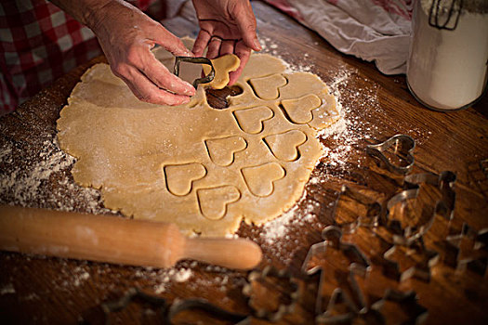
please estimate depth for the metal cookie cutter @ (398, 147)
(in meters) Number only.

0.808

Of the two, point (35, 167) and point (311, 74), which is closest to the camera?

point (35, 167)

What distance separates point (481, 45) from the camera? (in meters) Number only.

0.745

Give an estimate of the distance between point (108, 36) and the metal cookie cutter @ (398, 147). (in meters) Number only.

0.363

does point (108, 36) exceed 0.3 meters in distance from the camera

yep

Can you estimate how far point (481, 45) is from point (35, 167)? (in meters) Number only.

0.515

